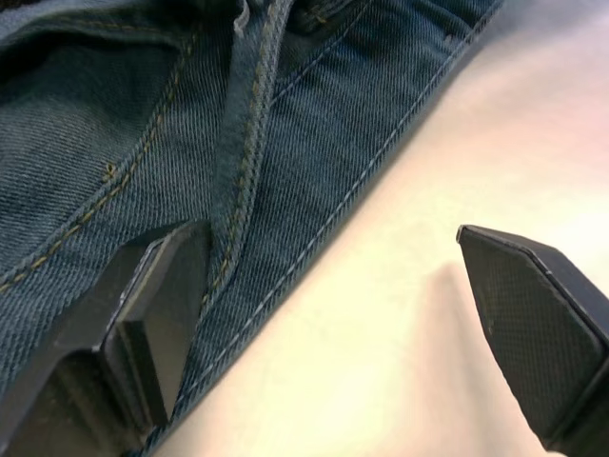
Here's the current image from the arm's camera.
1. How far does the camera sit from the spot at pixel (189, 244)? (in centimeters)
8.0 cm
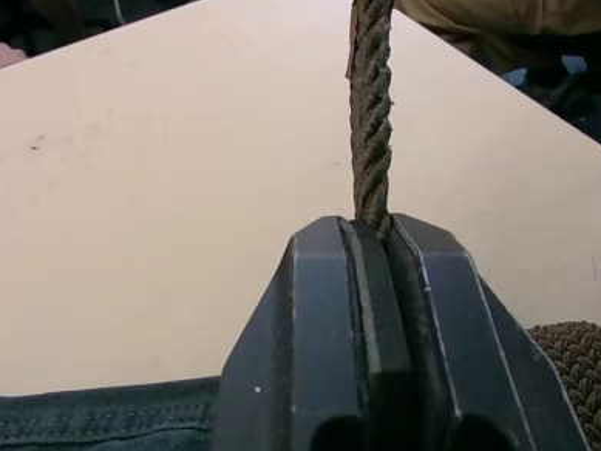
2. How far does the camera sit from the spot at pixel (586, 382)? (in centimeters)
13.4 cm
